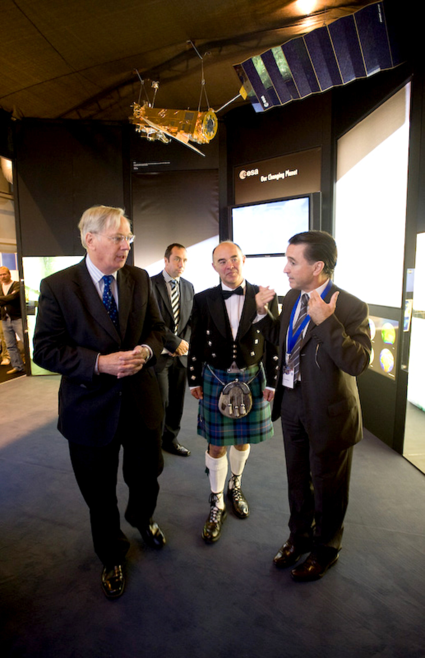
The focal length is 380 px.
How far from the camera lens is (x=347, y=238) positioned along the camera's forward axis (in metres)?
4.24

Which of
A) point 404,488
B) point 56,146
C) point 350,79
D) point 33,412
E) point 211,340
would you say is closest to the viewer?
point 211,340

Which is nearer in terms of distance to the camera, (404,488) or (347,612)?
(347,612)

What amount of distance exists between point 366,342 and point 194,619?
1.48 metres

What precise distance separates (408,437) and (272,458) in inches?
48.1

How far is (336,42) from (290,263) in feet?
9.00

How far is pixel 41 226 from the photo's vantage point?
20.6 ft

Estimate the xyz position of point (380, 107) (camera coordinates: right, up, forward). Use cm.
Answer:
(153, 202, 346)

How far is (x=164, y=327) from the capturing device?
2160 millimetres

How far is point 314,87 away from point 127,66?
2317mm

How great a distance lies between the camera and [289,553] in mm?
2039

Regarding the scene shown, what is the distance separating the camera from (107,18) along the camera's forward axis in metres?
3.63

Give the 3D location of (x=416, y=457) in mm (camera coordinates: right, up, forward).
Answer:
(1748, -1100, 3260)

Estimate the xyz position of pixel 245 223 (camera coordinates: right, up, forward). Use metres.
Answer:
(0.45, 1.44, 5.18)

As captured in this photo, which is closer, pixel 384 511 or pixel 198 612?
pixel 198 612

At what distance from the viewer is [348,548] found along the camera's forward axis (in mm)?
2199

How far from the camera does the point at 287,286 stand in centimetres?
509

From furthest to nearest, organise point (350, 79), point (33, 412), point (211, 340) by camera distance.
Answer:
point (33, 412) → point (350, 79) → point (211, 340)

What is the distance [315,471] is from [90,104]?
19.1ft

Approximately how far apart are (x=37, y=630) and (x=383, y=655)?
58.3 inches

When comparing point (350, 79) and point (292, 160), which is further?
point (292, 160)

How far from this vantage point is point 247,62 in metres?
3.87

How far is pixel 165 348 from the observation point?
3154mm
